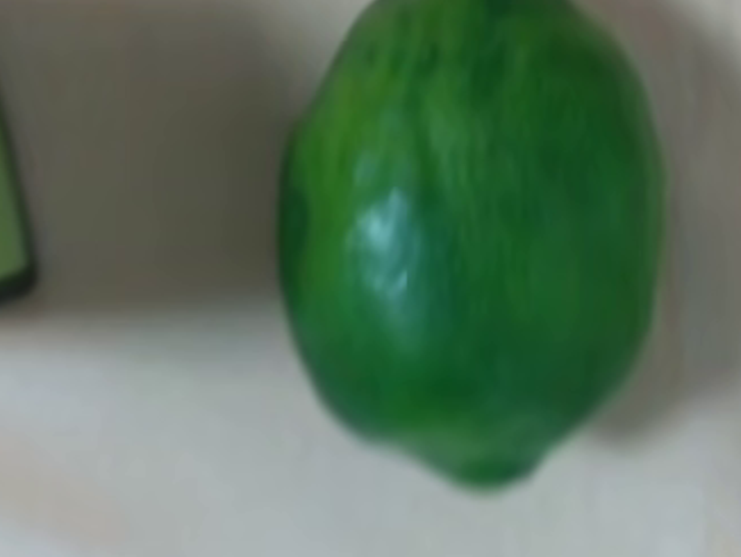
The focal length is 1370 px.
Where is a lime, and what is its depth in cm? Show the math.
Location: (473, 217)
Edges: (359, 434), (590, 18)
Size in the image = sqrt((590 - 359)^2 + (434 - 18)^2) = 476 px
True size ≈ 7.4 cm
Distance from the camera = focal length * true size / size in the image = 1370 * 7.4 / 476 = 21.3 cm
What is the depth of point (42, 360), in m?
0.269
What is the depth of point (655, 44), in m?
0.247
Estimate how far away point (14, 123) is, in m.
0.260
